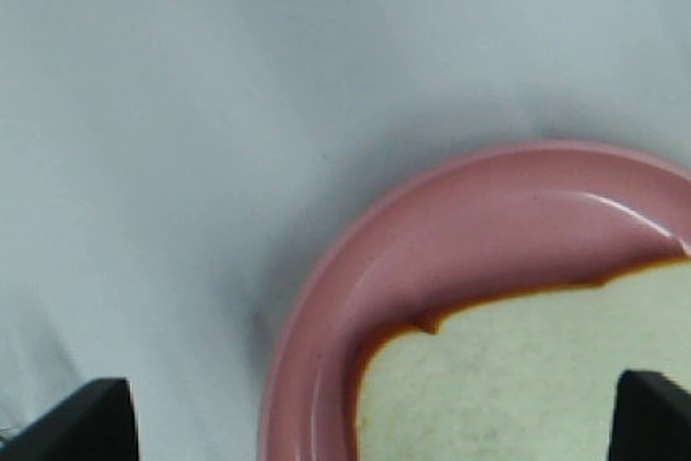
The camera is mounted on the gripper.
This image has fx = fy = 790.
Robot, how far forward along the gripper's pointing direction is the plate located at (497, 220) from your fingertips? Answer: ~169 mm
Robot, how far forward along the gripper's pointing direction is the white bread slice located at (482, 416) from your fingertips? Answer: ~123 mm
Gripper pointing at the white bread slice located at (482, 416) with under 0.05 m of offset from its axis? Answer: no
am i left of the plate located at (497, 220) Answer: yes
